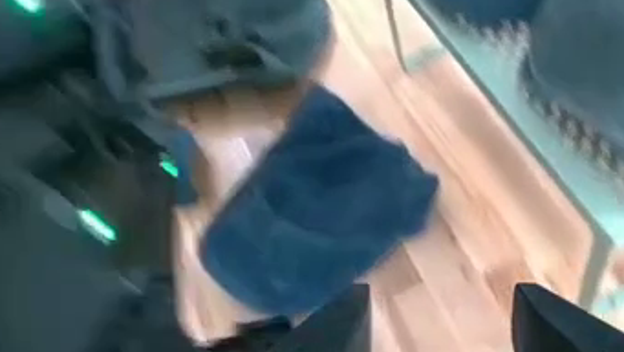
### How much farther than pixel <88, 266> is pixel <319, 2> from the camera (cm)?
47.3cm

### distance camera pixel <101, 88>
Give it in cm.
24.2cm

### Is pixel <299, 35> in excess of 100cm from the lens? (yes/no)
No

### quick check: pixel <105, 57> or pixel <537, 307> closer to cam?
Pixel <537, 307>

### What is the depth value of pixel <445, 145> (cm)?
55.3cm

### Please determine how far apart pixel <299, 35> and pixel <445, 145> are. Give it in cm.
21.1cm

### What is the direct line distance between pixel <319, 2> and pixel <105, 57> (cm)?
46.5cm

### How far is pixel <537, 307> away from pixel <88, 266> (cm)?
15.9cm

